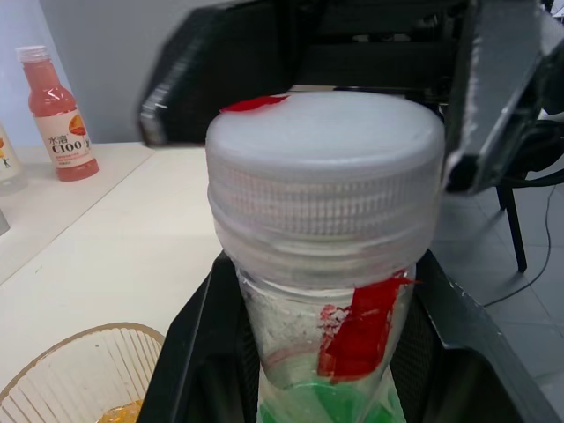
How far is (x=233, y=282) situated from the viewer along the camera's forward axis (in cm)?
6.5

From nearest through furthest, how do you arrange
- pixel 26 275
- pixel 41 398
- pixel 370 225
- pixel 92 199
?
pixel 370 225, pixel 41 398, pixel 26 275, pixel 92 199

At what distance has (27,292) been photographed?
0.33 m

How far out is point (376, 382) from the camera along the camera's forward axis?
6.7 cm

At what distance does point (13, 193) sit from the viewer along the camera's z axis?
0.52m

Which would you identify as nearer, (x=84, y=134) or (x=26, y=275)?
(x=26, y=275)

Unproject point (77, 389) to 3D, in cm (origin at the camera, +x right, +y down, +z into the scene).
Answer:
(-9.2, 8.1, 15.6)

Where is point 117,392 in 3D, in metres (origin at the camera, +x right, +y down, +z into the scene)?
(-0.080, 0.089, 0.169)

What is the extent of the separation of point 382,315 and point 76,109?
0.61 m

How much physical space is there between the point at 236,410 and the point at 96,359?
13.2 cm

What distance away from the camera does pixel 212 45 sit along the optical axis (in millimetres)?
64

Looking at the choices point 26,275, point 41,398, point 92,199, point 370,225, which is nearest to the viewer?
point 370,225

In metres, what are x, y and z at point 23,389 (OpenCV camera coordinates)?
(-0.103, 0.071, 0.138)

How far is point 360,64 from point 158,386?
86 millimetres

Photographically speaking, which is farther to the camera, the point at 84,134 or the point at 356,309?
the point at 84,134

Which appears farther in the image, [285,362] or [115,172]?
[115,172]

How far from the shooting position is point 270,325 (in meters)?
0.06

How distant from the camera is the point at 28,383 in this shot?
14.0cm

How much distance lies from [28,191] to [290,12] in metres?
0.59

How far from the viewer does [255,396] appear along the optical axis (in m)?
0.06

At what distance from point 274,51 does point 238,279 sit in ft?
0.19

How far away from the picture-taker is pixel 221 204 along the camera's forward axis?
5.7cm

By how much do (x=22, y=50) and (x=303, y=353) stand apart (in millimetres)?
601
